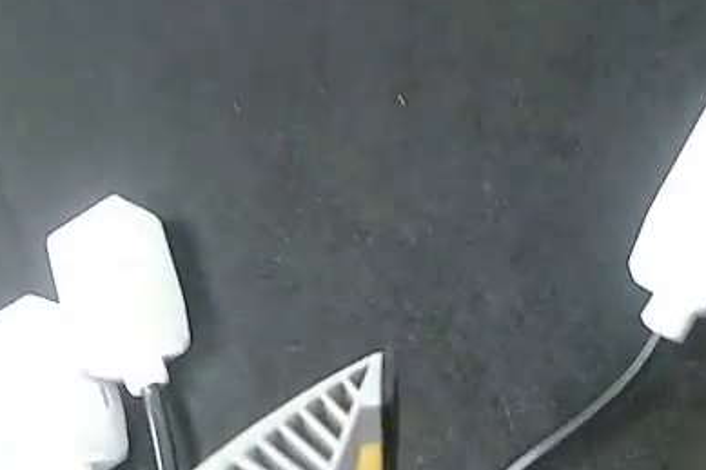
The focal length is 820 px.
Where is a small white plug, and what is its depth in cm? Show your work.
Pixel: (115, 274)
Edge pixels: (94, 207), (148, 387)
Size in the image = √((148 − 94)² + (387 − 207)²) = 188 px
Actual size ≈ 5.6 cm
Distance from the camera = focal length × actual size / size in the image = 820 × 5.6 / 188 = 24.4 cm
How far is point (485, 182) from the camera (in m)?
0.23
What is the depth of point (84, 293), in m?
0.23
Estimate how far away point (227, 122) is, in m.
0.27
